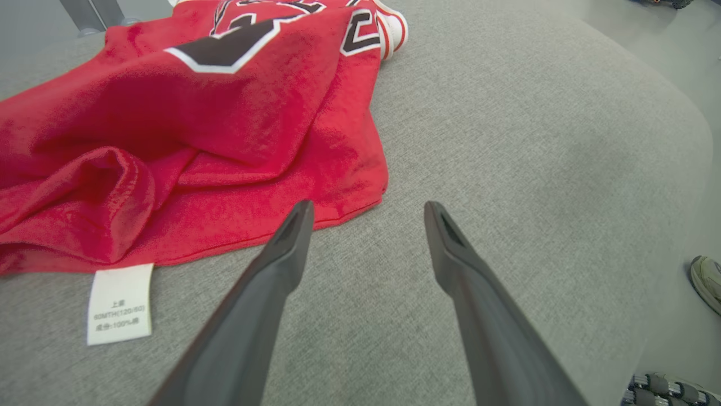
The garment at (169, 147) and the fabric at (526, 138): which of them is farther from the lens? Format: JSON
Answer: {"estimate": "fabric"}
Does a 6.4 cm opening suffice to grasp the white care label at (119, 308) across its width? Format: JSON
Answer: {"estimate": true}
